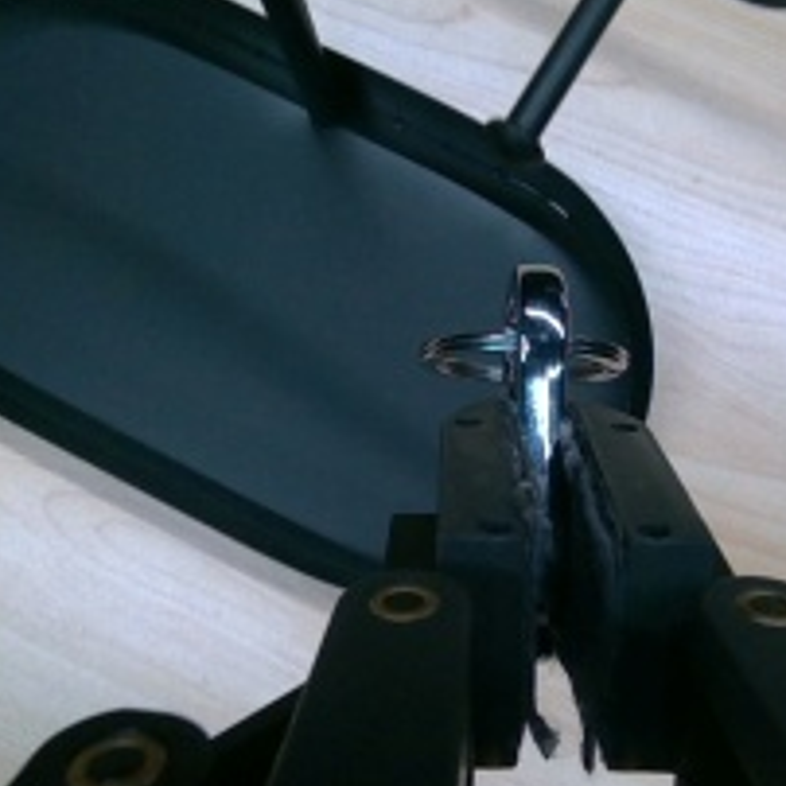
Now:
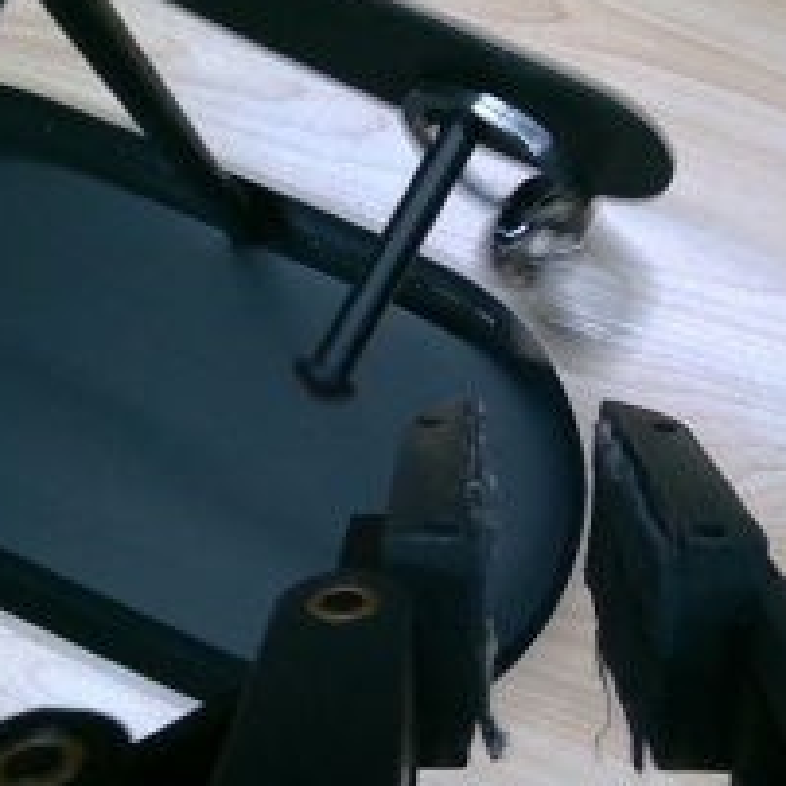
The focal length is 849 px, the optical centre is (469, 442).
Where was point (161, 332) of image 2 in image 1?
[239, 207]
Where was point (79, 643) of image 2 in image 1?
[148, 504]
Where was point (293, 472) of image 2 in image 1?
[363, 351]
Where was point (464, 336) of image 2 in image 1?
[537, 228]
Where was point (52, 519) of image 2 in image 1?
[126, 383]
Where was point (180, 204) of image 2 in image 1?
[263, 80]
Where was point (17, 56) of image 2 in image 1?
out of view
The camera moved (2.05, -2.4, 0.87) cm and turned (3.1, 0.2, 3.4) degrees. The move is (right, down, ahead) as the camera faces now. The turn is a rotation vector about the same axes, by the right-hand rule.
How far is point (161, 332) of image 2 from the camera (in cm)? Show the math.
In image 1: (239, 207)
Lens distortion: small
With the camera's turn undone = (239, 207) rotated by (-3.1, -0.2, -3.4) degrees = (227, 269)
Parallax in x = 227 - 161 = 66 px
Pixels from centre = 227 - 469 = -242 px
Depth = (focal length × move right - pixels from centre × move ahead) / parallax = (849 × 2.05 - (-242) × 0.87) / 66 = (1740.45 - (-210.54)) / 66 = 1950.99 / 66 = 29.6 cm
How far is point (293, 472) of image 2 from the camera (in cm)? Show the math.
In image 1: (363, 351)
Lens distortion: small
With the camera's turn undone = (363, 351) rotated by (-3.1, -0.2, -3.4) degrees = (357, 404)
Parallax in y = 404 - 472 = -68 px
Pixels from centre = 404 - 442 = -38 px
Depth = (focal length × move down - pixels from centre × move ahead) / parallax = (849 × (-2.4) - (-38) × 0.87) / (-68) = (-2037.6 - (-33.06)) / (-68) = -2004.54 / (-68) = 29.5 cm
